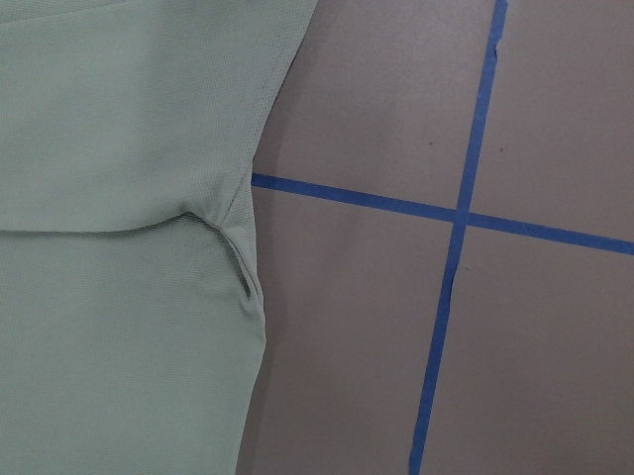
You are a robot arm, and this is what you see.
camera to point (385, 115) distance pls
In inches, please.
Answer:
13.9 in
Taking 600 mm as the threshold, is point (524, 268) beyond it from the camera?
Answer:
No
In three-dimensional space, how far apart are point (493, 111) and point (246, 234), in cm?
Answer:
21.2 cm
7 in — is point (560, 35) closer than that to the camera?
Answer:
No
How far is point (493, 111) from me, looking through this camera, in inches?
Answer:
13.9 in
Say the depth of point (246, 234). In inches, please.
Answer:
13.3 in
